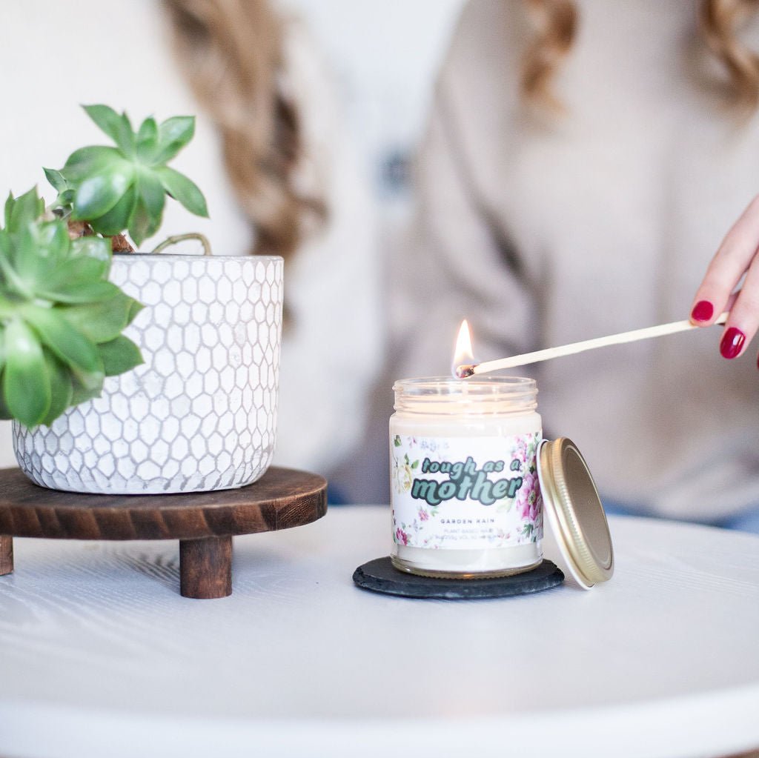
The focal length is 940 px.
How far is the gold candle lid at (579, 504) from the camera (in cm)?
54.8
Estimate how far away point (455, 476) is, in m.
0.549
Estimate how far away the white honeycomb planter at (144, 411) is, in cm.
54.8
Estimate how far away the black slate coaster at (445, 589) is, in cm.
54.7
